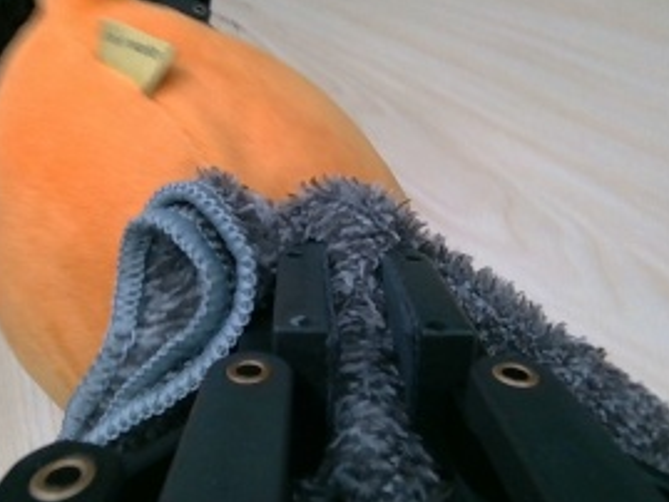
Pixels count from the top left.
range to the cloth at column 180, row 272 (cm) = 9.4
measured depth of the plush at column 93, row 145 (cm) = 13.0
more distant of pixel column 152, row 456 / pixel column 93, row 421 = pixel column 93, row 421
pixel column 322, row 383 z-depth (cm) = 7.2
estimated 3D distance, the cloth at column 180, row 272 to the plush at column 93, row 145 (cm) = 5.7
point-to-point distance pixel column 123, row 68–pixel column 152, row 456 (cm) = 10.6
